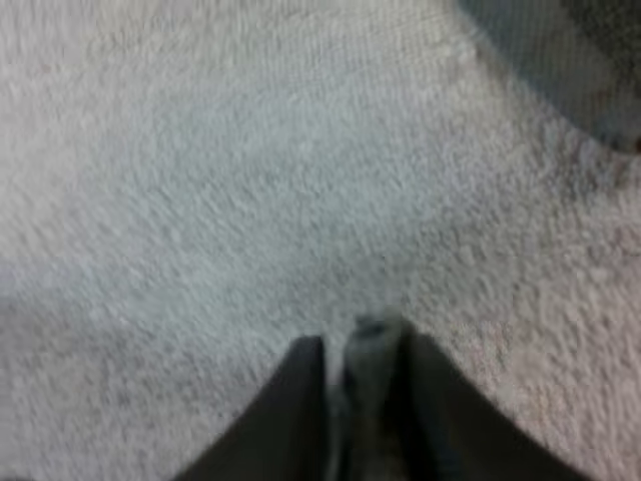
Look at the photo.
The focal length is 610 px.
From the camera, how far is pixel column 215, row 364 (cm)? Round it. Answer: 19 centimetres
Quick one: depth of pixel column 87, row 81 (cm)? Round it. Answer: 22 centimetres
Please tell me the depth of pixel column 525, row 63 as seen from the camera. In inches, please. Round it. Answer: 6 inches
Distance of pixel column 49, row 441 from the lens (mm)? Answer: 217 millimetres
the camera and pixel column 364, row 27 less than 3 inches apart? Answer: No
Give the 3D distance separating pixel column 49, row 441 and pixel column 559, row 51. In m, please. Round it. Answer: 0.20 metres
